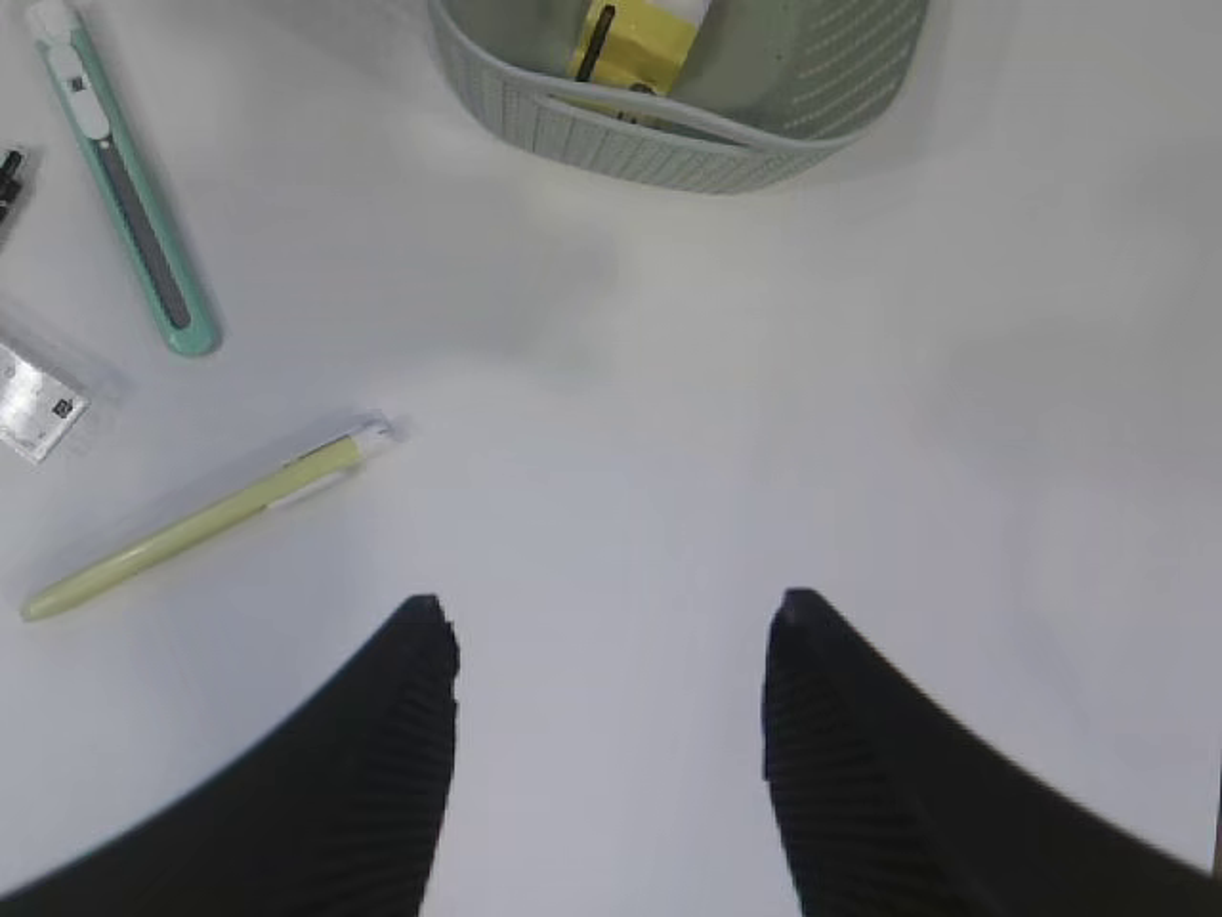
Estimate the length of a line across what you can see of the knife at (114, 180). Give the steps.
True size ≈ 1.7 cm
Opposite edges: (98, 188), (145, 167)
Apparent size = √((145 - 98)² + (188 - 167)²) = 51 px
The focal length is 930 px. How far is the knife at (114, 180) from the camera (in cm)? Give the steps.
Depth = focal length × true size / apparent size = 930 × 1.7 / 51 = 31.0 cm
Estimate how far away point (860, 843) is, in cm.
8.4
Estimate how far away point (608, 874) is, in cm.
33.7
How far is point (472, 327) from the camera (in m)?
0.343
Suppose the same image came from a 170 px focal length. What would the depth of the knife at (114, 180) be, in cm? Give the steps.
Depth = focal length × true size / apparent size = 170 × 1.7 / 51 = 5.7 cm
